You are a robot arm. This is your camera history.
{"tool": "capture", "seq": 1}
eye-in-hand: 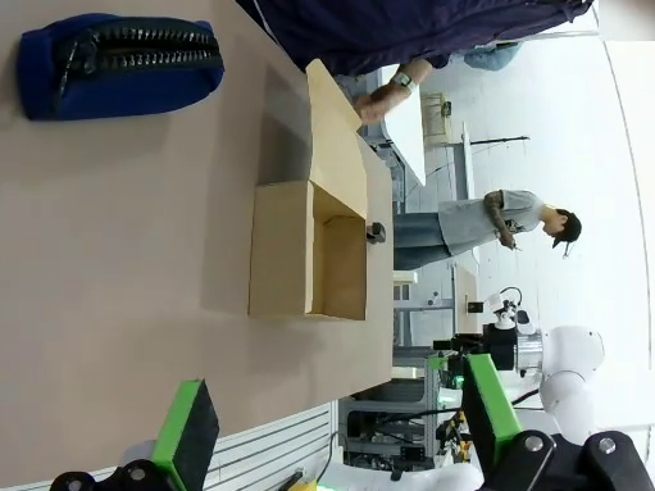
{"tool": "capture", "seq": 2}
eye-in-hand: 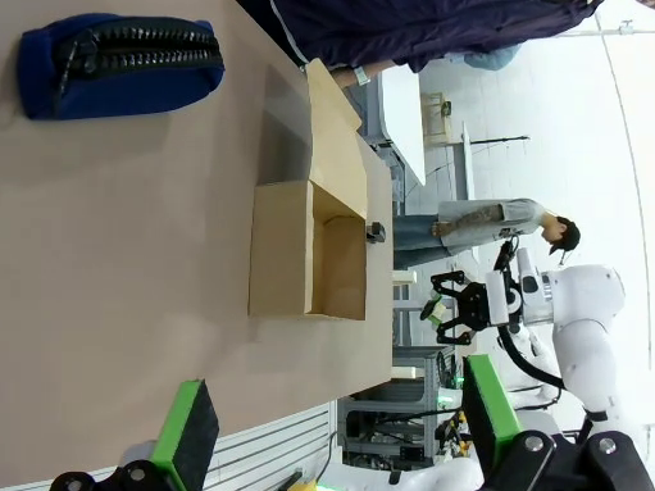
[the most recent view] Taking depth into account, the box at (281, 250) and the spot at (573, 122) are 170.8 inches apart.
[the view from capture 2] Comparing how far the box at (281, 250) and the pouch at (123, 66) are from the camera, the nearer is the pouch.
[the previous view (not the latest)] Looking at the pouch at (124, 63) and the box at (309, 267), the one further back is the box.
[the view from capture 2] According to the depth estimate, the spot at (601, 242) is 146.4 inches from the camera.
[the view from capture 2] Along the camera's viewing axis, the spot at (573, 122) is 156.6 inches out.
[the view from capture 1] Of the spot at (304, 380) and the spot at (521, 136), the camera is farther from the spot at (521, 136).
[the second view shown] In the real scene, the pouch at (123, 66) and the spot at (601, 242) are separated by 169.8 inches, point to point.
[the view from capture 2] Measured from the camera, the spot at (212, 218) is 21.7 inches away.
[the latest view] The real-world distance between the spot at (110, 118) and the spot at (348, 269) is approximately 20.3 inches.
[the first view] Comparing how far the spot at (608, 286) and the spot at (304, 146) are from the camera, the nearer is the spot at (304, 146).
